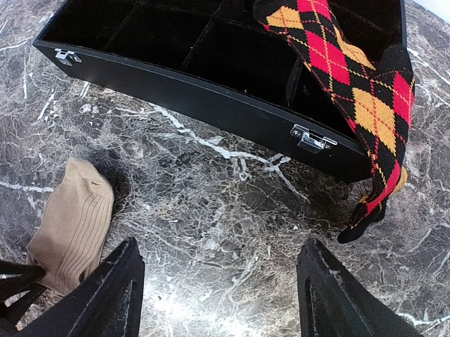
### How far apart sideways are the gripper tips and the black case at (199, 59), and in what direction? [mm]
20mm left

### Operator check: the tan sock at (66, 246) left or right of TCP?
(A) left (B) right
A

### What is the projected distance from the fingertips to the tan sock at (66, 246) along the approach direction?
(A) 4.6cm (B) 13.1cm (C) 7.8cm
C

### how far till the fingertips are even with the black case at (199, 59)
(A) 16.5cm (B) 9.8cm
A

